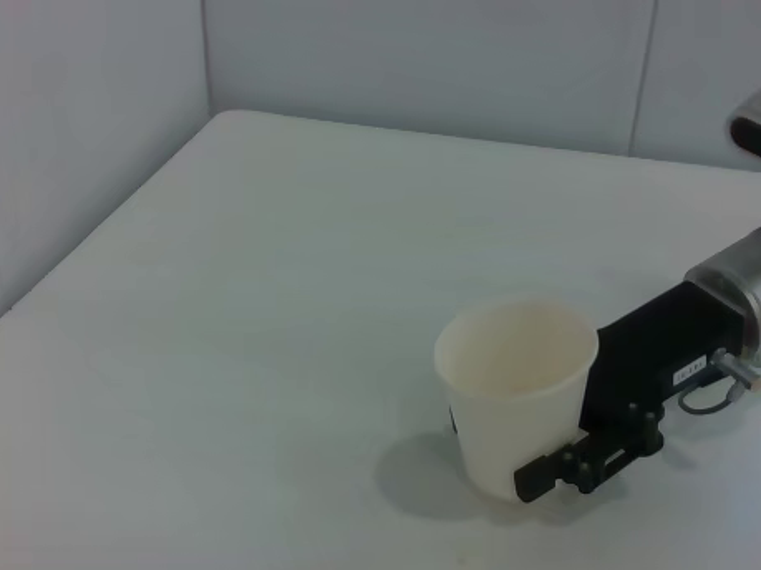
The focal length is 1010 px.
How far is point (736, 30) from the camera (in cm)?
81.5
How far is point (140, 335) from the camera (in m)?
0.64
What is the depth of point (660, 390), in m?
0.51
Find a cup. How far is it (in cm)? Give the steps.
Location: (516, 398)
Endpoints: (500, 301), (547, 453)
Size in the image = √((547 − 500)² + (453 − 301)²) = 159 px
Physical size ≈ 8.0 cm
Distance = focal length × physical size ÷ size in the image = 1010 × 8.0 ÷ 159 = 50.8 cm
